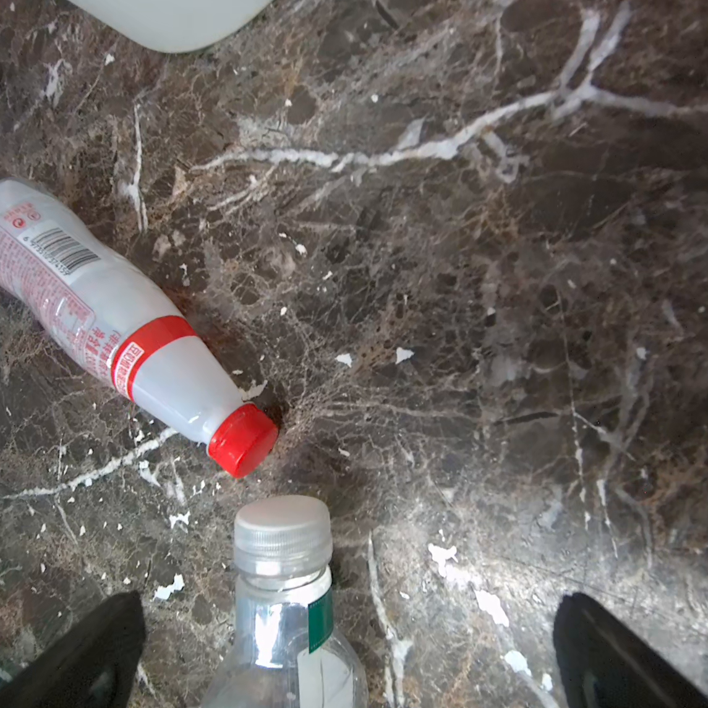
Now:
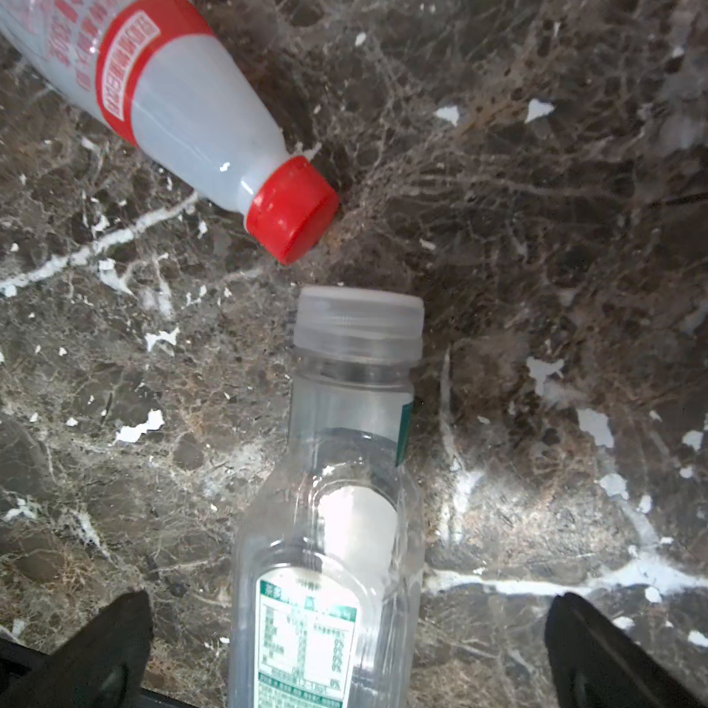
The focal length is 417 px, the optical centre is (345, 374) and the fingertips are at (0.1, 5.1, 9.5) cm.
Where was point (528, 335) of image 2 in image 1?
[425, 525]
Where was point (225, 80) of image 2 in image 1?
[191, 364]
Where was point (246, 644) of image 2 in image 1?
out of view
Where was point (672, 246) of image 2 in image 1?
[519, 455]
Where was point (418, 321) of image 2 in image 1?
[317, 534]
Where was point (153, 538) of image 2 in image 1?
[182, 681]
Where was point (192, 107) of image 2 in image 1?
[170, 387]
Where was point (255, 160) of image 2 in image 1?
[211, 413]
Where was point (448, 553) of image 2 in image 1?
out of view
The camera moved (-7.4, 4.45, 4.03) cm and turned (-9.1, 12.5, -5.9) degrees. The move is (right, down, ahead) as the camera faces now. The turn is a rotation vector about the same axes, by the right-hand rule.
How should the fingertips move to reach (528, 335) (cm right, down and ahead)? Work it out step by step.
Same point in image 1: (425, 525)
Lens distortion: small
Corrected for the turn = (425, 525) rotated by (9.1, -12.5, 5.9) degrees = (320, 454)
Shift in x = 320 - 528 = -208 px
Pixels from centre = 320 - 345 = -25 px
Depth = (focal length * move right - pixels from centre * move ahead) / shift = (417 * (-7.4) - (-25) * 4.03) / (-208) = (-3085.8 - (-100.75)) / (-208) = -2985.05 / (-208) = 14.4 cm
Right of the camera = (x - centre x) * depth / focal length = (528 - 345) * 14.4 / 417 = 6.3 cm
Down from the camera = (y - centre y) * depth / focal length = (335 - 374) * 14.4 / 417 = -1.3 cm
From the fingertips = (right, down, depth) - fingertips = (6.3, -1.3, 14.4) - (0.1, 5.1, 9.5) = (6.2, -6.4, 4.9) cm
Would the fingertips close on that exact spot? no
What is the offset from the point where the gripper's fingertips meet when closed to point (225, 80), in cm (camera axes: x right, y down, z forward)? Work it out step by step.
Same point in image 1: (191, 364)
Lens distortion: small, but non-square pixels can throw off triangulation
Depth by eye: about 12.9 cm
Right of the camera: about -3.7 cm
Down from the camera: about -8.5 cm
From the fingertips = (right, down, depth) - fingertips = (-3.7, -8.5, 12.9) - (0.1, 5.1, 9.5) = (-3.8, -13.6, 3.4) cm
Would the fingertips close on that exact spot? no
